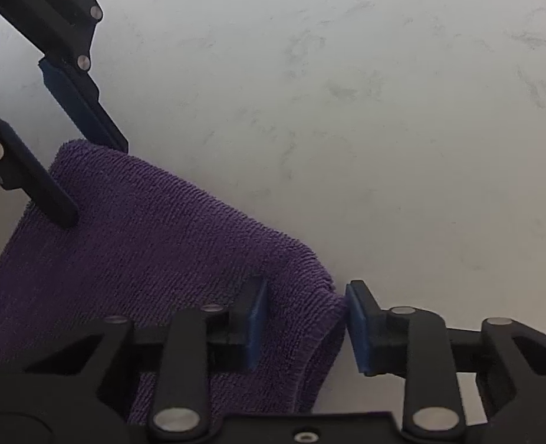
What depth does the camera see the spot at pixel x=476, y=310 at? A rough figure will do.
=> 16 cm
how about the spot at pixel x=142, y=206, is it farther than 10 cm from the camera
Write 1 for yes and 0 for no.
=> 1
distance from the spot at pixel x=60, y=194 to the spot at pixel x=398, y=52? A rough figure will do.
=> 17 cm
